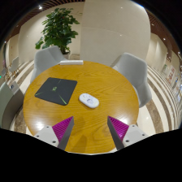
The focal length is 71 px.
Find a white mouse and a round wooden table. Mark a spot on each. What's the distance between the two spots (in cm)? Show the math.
White mouse: at (89, 100), depth: about 34.3 cm
Round wooden table: at (106, 81), depth: about 50.3 cm
Difference across the image: about 16.0 cm
Depth difference = 50.3 - 34.3 = 16.0 cm
Distance = sqrt(difference across the image^2 + depth difference^2) = sqrt(16.0^2 + 16.0^2) = 22.6 cm
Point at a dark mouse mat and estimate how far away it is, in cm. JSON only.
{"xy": [56, 88], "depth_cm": 40.6}
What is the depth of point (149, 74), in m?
2.981
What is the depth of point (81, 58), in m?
1.084
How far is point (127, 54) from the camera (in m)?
0.960
